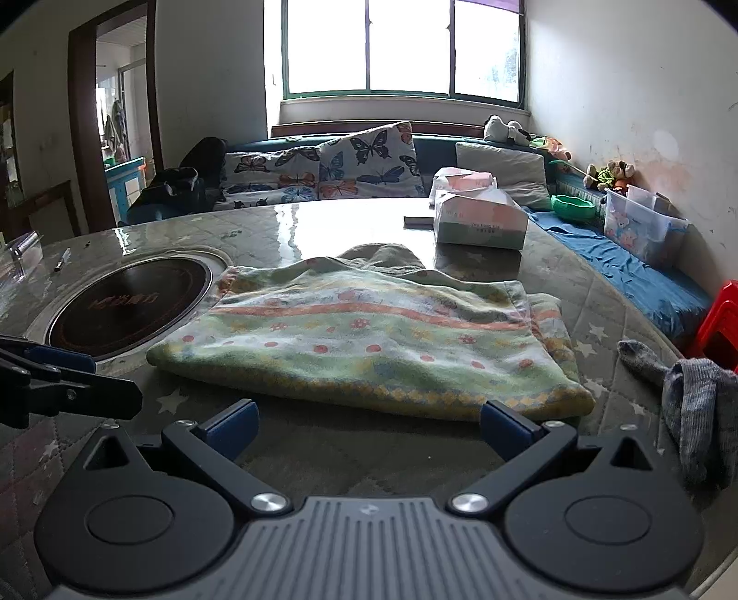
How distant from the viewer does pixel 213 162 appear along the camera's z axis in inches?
66.96

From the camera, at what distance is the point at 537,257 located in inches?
15.98

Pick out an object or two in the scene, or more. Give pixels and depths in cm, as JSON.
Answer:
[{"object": "cushioned bench", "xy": [623, 273], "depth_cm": 106.8}]

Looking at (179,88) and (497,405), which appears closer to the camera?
(497,405)

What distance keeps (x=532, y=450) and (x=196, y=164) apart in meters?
2.149

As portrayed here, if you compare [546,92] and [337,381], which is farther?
[546,92]

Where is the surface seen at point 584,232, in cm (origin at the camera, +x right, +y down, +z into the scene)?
(106.7, -43.8, 141.7)

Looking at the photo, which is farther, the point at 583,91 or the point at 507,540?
the point at 583,91

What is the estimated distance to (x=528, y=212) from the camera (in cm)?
163.0

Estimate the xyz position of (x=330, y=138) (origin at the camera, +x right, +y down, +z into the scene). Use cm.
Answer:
(-23.4, -109.0, 183.6)

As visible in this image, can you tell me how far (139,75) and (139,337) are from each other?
4.659 metres

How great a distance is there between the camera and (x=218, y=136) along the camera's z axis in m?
1.803

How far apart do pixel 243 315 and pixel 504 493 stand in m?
0.247

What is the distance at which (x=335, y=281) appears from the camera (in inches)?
11.74

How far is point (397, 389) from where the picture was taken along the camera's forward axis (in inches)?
7.82

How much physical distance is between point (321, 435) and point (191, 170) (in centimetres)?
170.4

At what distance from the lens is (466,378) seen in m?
0.202

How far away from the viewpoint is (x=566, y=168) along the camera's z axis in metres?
1.838
